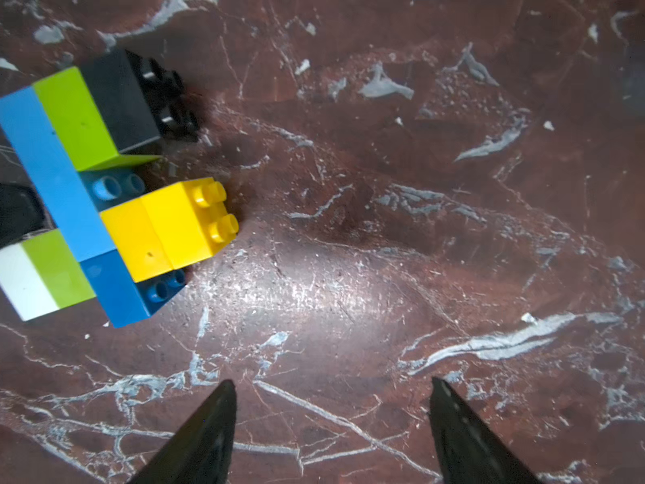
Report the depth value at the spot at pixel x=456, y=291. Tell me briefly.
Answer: I'd estimate 15.5 cm.
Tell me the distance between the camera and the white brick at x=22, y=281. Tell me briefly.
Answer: The camera is 12.7 cm from the white brick at x=22, y=281.
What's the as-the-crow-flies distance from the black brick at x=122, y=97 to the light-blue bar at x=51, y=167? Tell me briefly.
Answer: Around 4.1 cm.
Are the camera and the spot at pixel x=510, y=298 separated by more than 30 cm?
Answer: no
